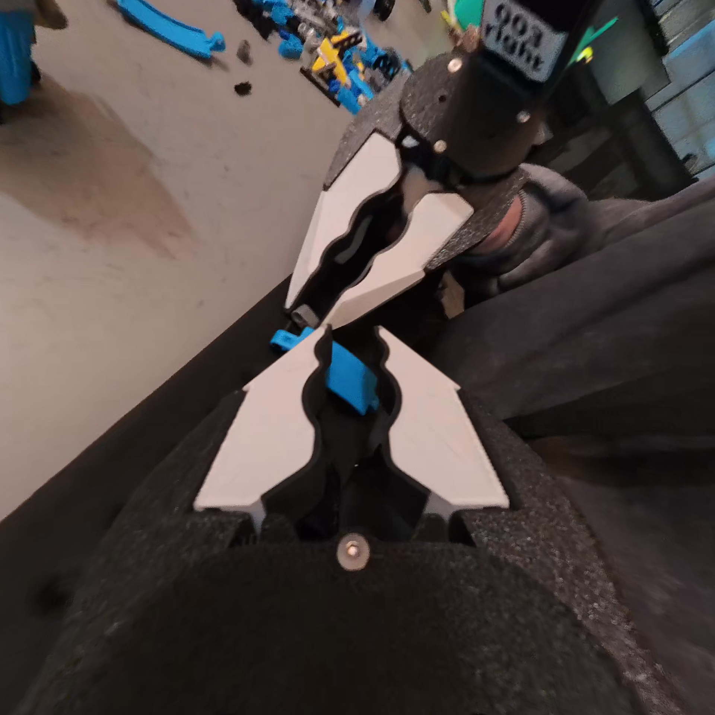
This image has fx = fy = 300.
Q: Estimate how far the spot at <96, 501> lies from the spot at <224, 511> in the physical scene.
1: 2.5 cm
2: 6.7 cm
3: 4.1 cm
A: 2: 6.7 cm
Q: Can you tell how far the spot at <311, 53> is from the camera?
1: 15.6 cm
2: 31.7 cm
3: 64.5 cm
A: 2: 31.7 cm
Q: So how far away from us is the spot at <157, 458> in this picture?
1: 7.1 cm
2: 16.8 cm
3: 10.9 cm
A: 3: 10.9 cm
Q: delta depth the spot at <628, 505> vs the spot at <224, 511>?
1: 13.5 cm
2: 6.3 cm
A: 2: 6.3 cm
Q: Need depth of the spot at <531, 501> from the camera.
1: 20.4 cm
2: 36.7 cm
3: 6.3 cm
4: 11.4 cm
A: 3: 6.3 cm
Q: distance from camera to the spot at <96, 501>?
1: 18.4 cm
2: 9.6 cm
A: 2: 9.6 cm
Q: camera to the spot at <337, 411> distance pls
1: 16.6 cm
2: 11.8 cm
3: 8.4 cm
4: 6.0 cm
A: 1: 16.6 cm
